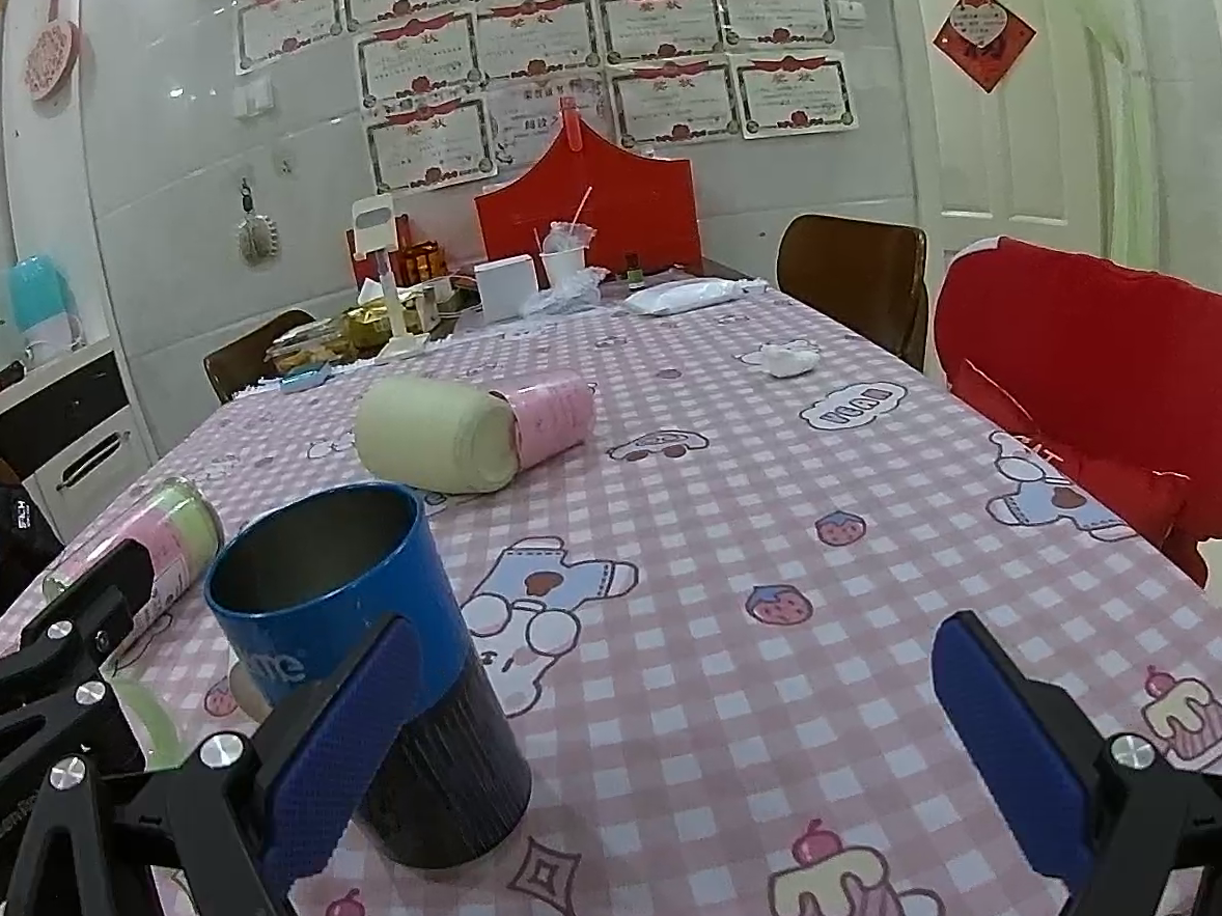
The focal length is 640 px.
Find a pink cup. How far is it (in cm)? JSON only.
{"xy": [554, 410], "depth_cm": 42.7}
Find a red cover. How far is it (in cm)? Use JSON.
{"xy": [1136, 367], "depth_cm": 45.2}
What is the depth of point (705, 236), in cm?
138.4
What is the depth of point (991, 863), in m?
0.14
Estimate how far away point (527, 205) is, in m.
1.11
